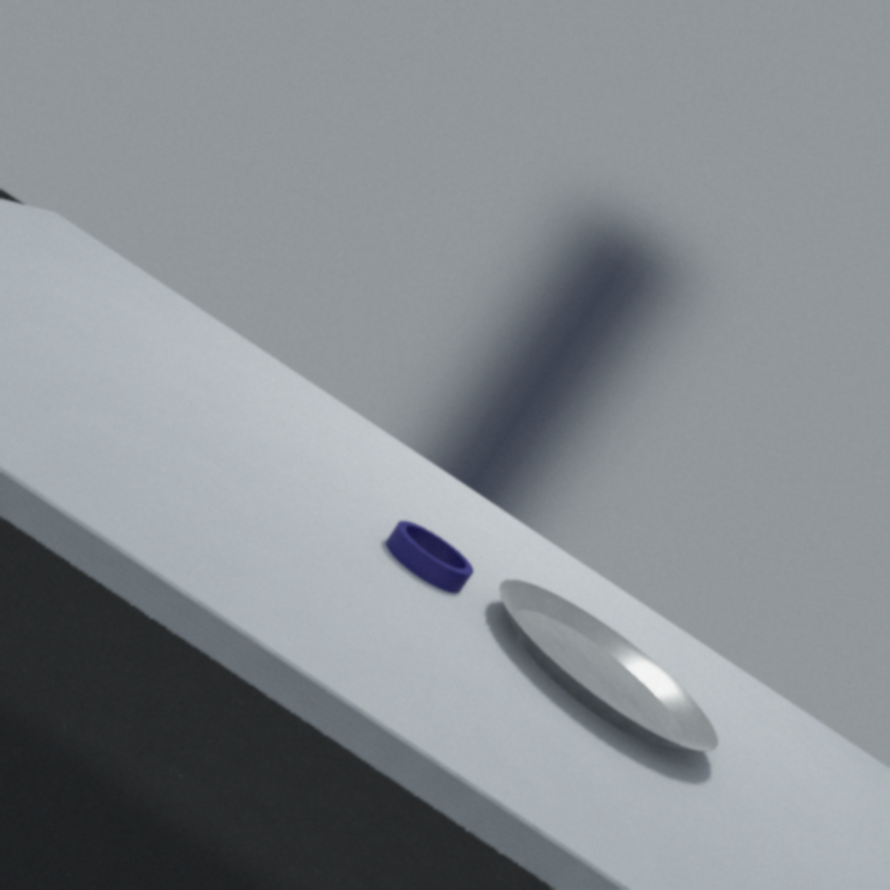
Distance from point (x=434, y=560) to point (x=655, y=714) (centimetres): 29 centimetres
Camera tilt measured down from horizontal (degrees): 9 degrees
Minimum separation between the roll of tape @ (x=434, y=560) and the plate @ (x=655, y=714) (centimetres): 3 centimetres
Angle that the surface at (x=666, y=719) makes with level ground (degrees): 1 degree
